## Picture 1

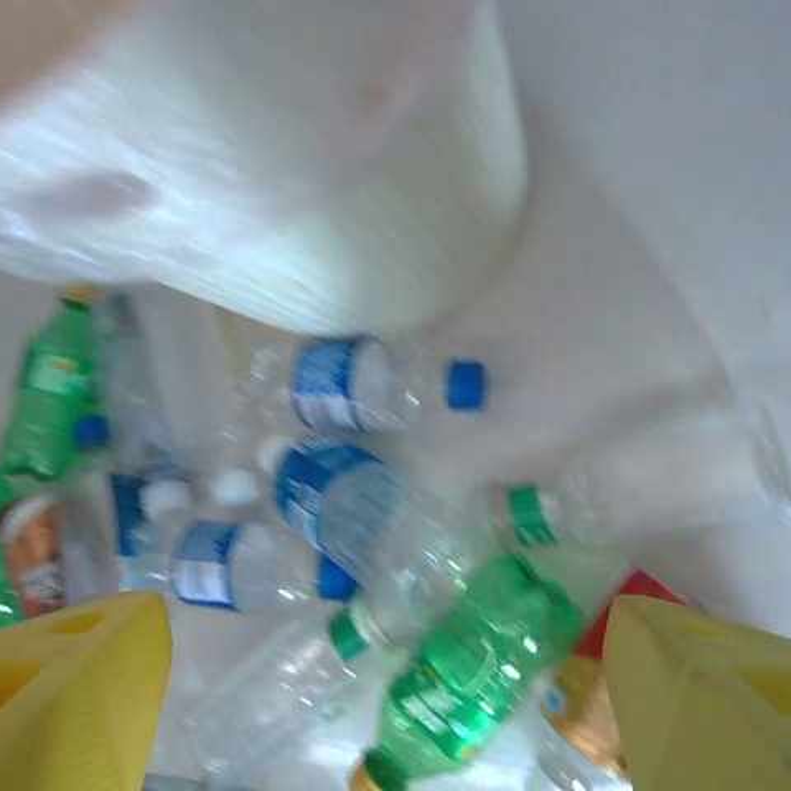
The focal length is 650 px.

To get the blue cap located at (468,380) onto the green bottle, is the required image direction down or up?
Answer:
down
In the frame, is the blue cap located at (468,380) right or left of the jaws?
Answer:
right
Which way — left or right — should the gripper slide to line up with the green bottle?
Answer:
right
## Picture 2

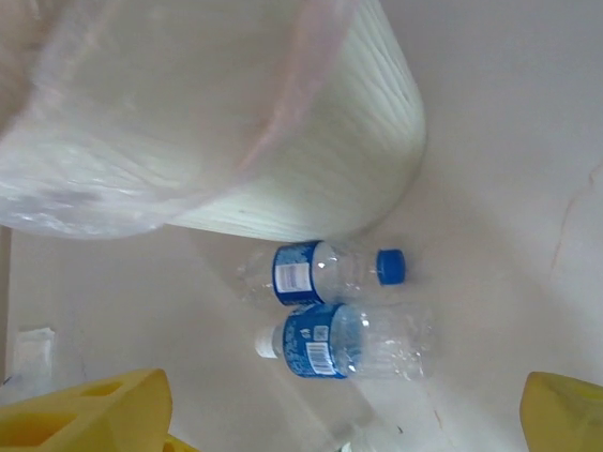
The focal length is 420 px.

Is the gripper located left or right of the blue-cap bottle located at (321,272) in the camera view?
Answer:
right
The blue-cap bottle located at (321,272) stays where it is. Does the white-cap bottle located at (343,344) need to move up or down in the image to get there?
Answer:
up
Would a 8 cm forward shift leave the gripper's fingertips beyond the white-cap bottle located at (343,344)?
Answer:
no
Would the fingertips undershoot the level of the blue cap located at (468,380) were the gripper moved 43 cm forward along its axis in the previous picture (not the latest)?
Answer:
no
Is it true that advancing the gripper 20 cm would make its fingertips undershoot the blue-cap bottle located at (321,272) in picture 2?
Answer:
yes
